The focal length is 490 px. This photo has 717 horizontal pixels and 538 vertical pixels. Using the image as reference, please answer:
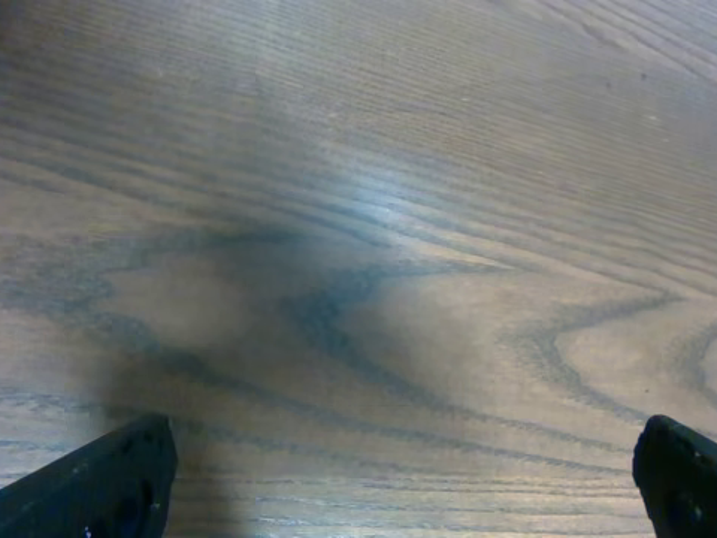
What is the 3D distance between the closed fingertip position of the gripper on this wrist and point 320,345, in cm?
11.1

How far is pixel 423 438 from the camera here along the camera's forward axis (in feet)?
0.662

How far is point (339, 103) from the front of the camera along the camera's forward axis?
24.3 centimetres

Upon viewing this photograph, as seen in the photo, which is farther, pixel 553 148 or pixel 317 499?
pixel 553 148

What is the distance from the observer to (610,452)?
222 mm

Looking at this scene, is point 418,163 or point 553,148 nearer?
point 418,163

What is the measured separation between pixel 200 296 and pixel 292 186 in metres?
0.063

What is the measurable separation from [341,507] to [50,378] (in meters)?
0.113

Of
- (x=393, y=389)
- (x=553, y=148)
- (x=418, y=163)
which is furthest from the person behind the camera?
(x=553, y=148)

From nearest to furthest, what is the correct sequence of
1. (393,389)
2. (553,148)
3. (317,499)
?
(317,499)
(393,389)
(553,148)

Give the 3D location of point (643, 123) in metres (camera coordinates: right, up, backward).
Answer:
(0.188, 0.097, -0.304)

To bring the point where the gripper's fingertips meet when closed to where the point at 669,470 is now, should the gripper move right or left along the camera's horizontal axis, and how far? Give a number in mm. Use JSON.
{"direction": "right", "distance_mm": 46}

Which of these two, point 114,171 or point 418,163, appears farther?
point 418,163

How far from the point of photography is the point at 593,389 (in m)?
0.231

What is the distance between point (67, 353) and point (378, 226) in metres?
0.131

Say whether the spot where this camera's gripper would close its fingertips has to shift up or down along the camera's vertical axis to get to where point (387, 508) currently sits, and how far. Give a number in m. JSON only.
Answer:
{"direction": "down", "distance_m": 0.060}

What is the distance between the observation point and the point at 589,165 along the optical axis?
0.278m

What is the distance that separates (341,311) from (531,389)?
0.097 meters

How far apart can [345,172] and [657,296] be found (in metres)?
0.189

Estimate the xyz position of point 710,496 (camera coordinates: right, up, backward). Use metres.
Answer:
(0.054, -0.035, -0.069)

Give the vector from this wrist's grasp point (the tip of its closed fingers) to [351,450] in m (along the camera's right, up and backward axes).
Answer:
(-0.010, -0.038, -0.098)

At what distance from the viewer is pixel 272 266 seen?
0.208 metres

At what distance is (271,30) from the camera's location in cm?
24.6

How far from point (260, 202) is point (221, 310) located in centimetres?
5.0

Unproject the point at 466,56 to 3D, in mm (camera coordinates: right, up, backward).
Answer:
(63, 125, -279)

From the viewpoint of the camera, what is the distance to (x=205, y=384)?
0.187m

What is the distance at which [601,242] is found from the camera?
0.261 metres
